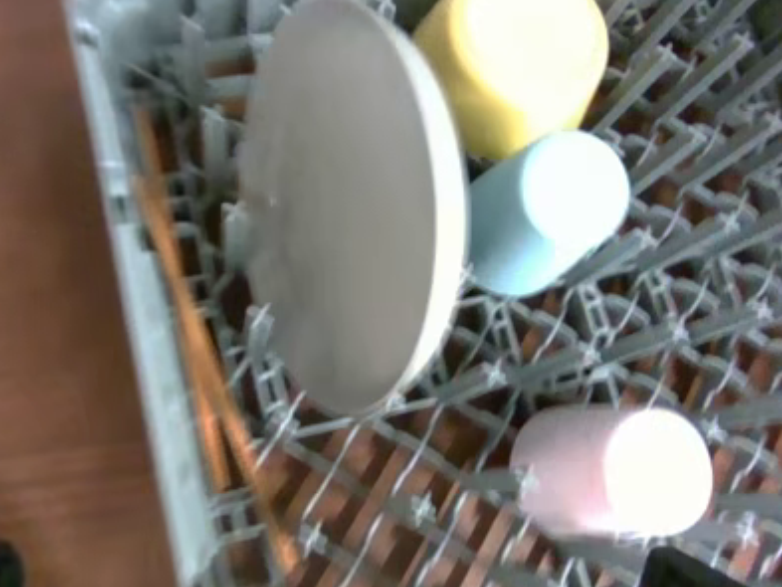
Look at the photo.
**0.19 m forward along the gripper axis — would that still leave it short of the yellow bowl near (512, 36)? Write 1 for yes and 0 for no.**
1

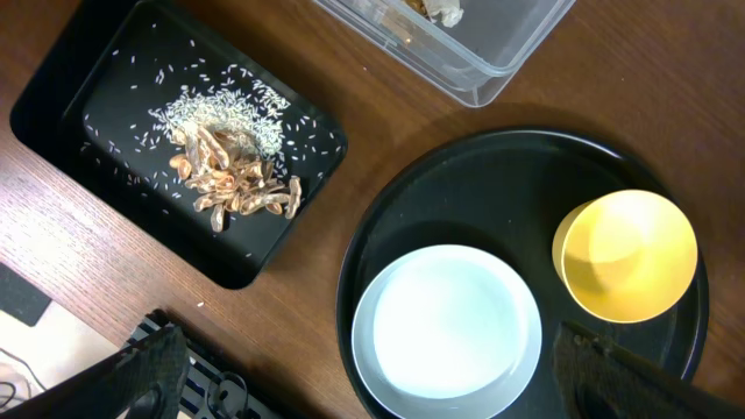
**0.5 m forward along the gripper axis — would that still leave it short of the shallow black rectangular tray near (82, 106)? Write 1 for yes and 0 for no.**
0

